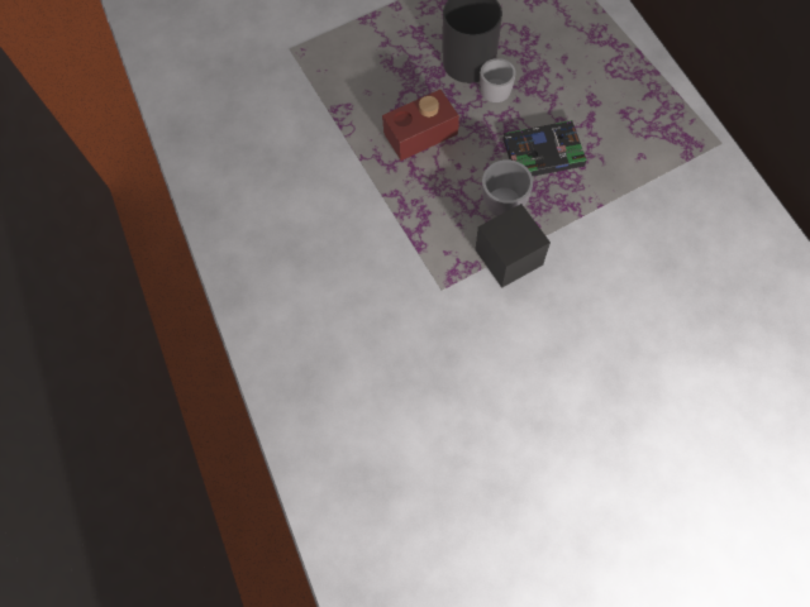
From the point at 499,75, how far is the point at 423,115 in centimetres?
11
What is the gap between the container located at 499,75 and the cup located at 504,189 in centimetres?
10
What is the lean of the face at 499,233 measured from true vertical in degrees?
90
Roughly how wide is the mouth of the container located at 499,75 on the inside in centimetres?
3
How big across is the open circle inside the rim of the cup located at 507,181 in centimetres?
4
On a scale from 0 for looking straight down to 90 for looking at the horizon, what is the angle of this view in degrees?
23
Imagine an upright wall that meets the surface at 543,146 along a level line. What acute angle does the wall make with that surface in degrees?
89
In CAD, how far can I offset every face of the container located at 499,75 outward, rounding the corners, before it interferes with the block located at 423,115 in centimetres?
4
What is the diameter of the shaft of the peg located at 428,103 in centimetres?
2
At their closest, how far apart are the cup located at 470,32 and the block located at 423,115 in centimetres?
4
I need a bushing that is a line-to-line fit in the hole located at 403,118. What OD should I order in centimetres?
2
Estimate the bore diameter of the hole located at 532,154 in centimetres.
1
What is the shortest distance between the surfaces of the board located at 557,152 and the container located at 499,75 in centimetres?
4
